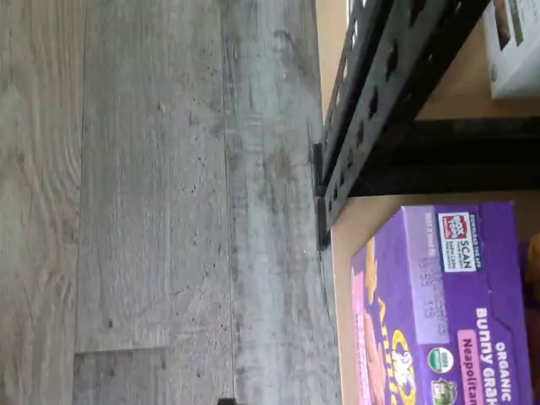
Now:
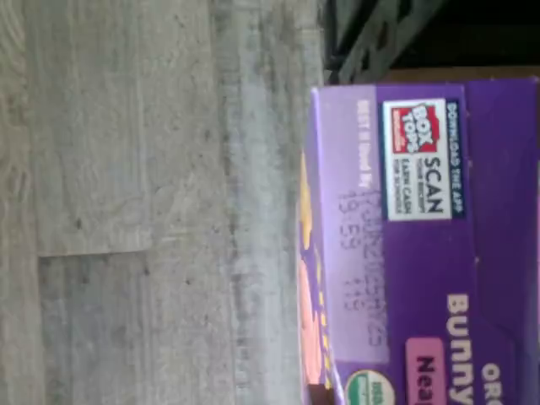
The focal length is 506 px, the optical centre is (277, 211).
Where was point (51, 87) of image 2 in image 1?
[98, 213]
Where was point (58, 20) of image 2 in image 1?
[108, 163]
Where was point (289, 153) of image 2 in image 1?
[287, 263]
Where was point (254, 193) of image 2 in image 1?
[257, 296]
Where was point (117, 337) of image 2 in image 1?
out of view
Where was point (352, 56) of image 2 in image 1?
[328, 186]
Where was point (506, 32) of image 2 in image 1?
[438, 167]
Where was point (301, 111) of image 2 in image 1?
[296, 229]
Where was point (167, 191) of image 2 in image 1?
[185, 295]
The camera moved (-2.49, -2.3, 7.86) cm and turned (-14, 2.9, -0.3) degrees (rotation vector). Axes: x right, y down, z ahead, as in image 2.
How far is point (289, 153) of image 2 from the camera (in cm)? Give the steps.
Same point in image 1: (287, 263)
Lens distortion: small
With the camera's turn undone = (287, 263) rotated by (14, -2.9, 0.3) degrees = (261, 139)
Parallax in x = 261 - 289 = -28 px
Pixels from centre = 261 - 277 = -16 px
Depth = (focal length · move right - pixels from centre · move ahead) / parallax = (506 · (-2.49) - (-16) · 7.86) / (-28) = (-1259.94 - (-125.76)) / (-28) = -1134.18 / (-28) = 40.5 cm
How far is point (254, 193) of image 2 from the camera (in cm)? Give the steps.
Same point in image 1: (257, 296)
Lens distortion: small
With the camera's turn undone = (257, 296) rotated by (14, -2.9, 0.3) degrees = (231, 171)
Parallax in x = 231 - 254 = -23 px
Pixels from centre = 231 - 277 = -46 px
Depth = (focal length · move right - pixels from centre · move ahead) / parallax = (506 · (-2.49) - (-46) · 7.86) / (-23) = (-1259.94 - (-361.56)) / (-23) = -898.38 / (-23) = 39.1 cm
